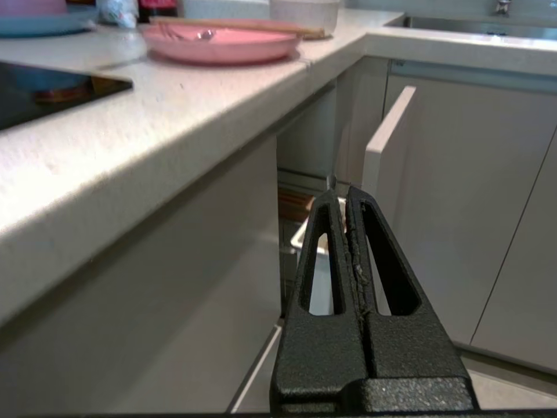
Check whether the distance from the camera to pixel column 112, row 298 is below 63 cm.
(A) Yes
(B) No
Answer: A
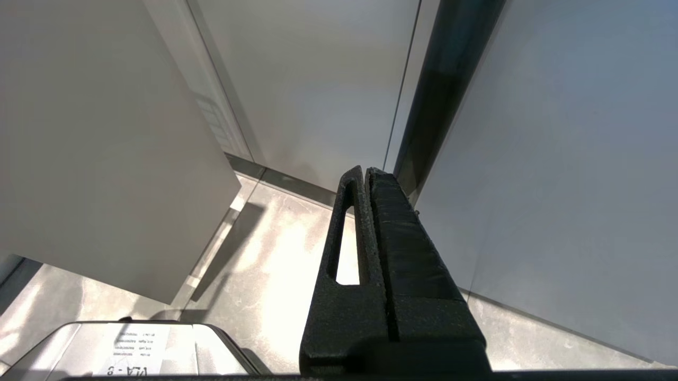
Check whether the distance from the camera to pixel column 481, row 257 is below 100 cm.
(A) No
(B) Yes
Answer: B
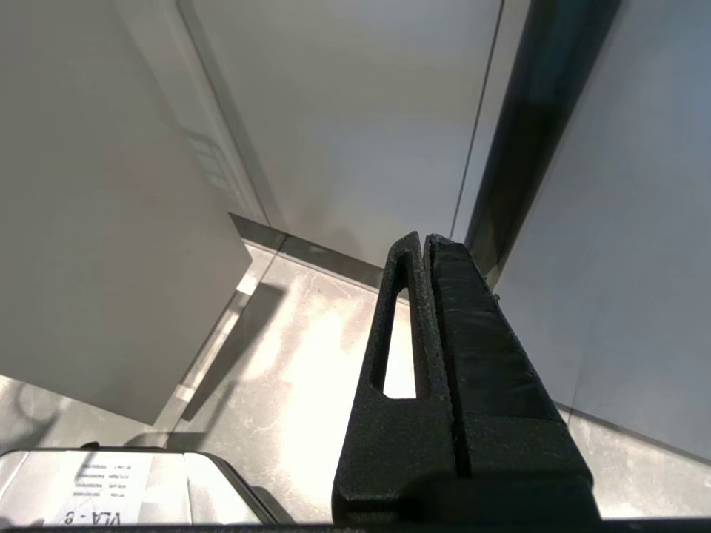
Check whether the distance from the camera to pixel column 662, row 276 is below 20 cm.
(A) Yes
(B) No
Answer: B
